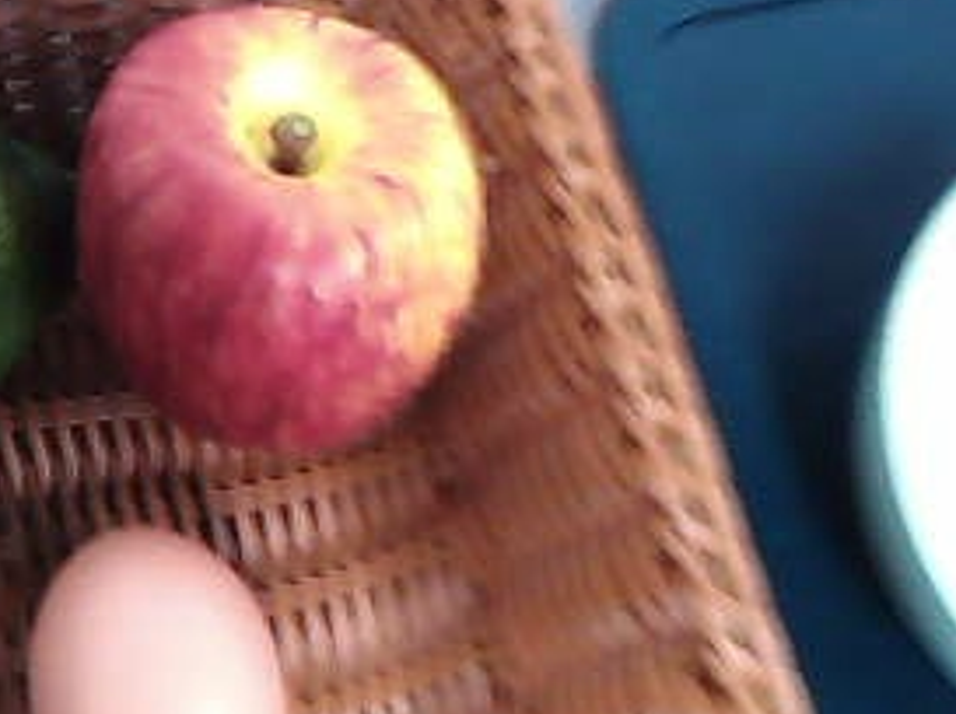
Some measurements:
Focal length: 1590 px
In this photo, would you say the apple is down or up from the egg? up
Is the apple over 40 mm wide? Yes
